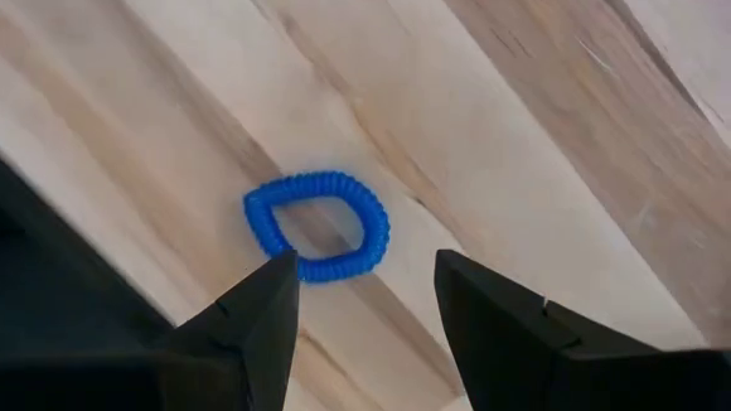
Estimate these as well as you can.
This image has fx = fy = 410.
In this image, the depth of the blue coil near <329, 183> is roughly 6.3 in.
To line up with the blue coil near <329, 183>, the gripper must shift left.
